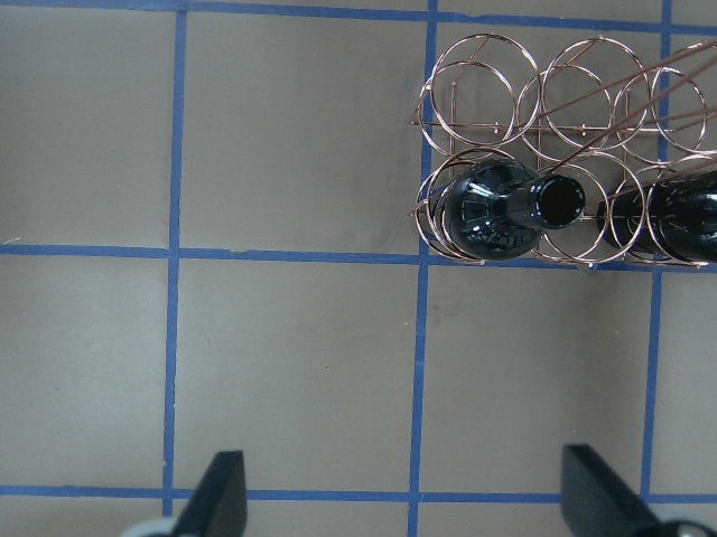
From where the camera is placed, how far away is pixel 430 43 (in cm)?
51.0

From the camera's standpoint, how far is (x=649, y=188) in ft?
1.386

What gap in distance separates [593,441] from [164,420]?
1.410 ft

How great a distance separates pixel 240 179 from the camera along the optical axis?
0.506 m

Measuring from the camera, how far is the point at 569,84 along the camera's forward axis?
1.689 feet

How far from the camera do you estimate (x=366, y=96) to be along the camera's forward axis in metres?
0.508

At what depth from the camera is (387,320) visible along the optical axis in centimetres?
51.6

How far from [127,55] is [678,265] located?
1.828 feet

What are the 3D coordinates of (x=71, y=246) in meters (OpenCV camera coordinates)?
(-0.280, -0.021, 0.503)

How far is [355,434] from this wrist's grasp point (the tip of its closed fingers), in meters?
0.375

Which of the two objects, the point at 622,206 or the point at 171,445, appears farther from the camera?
the point at 171,445

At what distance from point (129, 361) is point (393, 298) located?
266 millimetres

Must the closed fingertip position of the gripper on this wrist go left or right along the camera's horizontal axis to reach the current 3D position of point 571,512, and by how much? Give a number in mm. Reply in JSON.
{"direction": "right", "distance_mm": 44}

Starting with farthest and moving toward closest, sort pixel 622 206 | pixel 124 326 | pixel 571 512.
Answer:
pixel 124 326 → pixel 622 206 → pixel 571 512

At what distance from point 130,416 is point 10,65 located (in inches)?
14.10

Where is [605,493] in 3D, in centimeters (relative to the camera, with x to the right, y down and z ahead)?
(5.6, 5.1, 11.8)

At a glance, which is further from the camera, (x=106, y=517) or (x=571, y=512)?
(x=106, y=517)

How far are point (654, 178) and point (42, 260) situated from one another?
1.996ft

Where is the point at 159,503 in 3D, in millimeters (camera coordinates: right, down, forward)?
(-199, 233, 514)

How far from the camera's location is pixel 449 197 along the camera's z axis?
0.361 meters

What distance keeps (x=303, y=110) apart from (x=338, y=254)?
0.474 feet

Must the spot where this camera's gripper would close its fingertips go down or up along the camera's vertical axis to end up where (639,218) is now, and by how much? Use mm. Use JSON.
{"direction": "up", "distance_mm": 99}

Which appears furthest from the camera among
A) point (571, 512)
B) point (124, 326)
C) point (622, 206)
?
point (124, 326)

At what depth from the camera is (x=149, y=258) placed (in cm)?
50.6

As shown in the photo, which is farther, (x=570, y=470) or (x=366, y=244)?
(x=366, y=244)

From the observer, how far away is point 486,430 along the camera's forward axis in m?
0.523

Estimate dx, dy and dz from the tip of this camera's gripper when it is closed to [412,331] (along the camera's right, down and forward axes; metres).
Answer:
(0.040, 0.005, 0.357)
